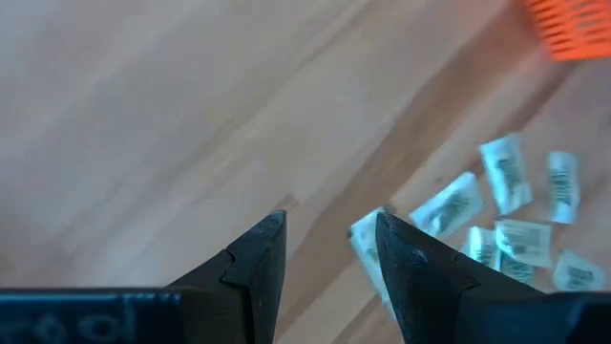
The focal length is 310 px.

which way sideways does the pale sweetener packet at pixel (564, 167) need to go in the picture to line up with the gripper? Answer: left
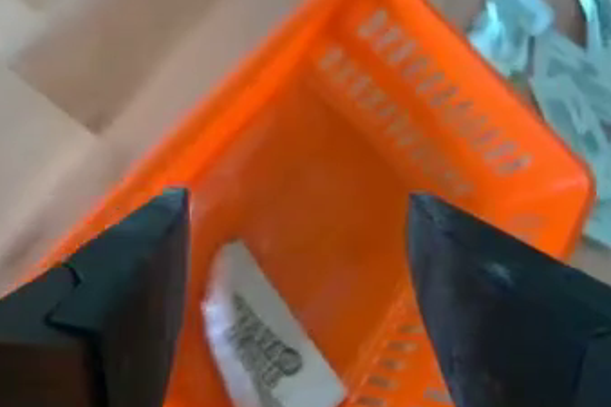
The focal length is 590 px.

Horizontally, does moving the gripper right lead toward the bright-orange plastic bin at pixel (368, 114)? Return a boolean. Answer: true
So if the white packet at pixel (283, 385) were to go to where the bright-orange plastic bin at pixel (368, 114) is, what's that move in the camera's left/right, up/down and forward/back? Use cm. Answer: right: 3.5 cm / up: 8.6 cm / forward: 4.4 cm
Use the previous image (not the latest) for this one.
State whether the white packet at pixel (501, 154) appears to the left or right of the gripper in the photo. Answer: right
